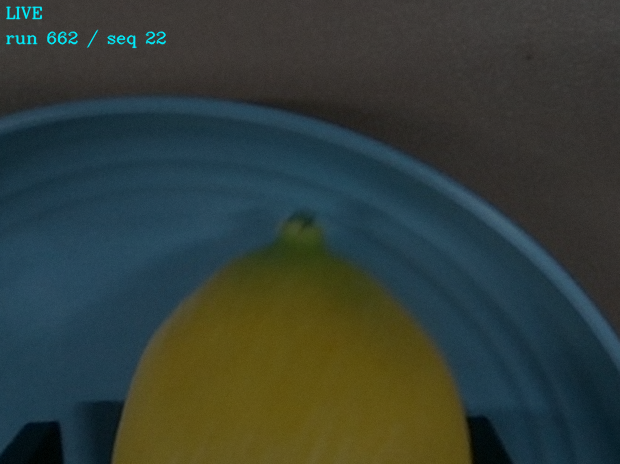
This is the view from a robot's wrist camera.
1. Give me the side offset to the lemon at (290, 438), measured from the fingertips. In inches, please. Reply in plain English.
0.3 in right, roughly.
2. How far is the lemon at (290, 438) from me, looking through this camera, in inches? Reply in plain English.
The camera is 3.8 in from the lemon at (290, 438).
